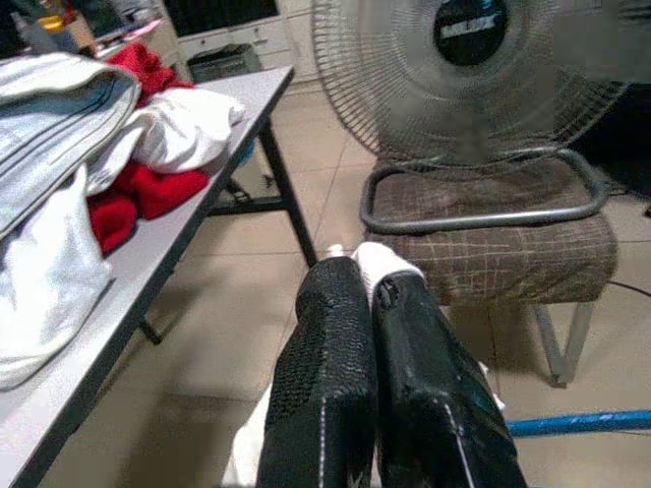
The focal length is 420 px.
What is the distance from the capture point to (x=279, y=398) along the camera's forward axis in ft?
0.20

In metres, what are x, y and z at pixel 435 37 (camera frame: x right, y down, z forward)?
(0.149, -0.296, 0.569)

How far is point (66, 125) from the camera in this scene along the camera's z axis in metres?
0.34

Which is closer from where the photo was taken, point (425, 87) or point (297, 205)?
point (425, 87)

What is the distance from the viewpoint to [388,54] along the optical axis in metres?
0.60

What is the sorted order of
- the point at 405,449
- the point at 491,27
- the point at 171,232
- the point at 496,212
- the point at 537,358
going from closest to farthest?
the point at 405,449, the point at 171,232, the point at 491,27, the point at 496,212, the point at 537,358

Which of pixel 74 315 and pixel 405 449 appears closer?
pixel 405 449

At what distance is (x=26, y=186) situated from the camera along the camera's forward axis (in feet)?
1.00

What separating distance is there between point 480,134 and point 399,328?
0.70 meters

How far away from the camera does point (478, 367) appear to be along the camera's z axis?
0.07m

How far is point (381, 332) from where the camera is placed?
0.07m

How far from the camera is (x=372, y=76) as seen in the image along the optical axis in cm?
62.1

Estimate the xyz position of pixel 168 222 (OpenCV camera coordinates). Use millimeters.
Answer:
(-149, -26, 386)

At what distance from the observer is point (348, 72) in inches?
24.74

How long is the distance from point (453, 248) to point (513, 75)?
0.28 m

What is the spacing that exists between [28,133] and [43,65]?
74 millimetres

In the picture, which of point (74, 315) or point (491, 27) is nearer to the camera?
point (74, 315)

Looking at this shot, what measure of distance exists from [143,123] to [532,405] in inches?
35.26

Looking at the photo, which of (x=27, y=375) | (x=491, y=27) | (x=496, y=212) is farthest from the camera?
(x=496, y=212)

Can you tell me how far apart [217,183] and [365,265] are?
1.236 feet

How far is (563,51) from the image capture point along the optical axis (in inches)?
22.44

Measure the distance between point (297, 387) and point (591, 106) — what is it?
2.538ft

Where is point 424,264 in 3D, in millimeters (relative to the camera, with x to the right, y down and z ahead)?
(166, 26, 712)
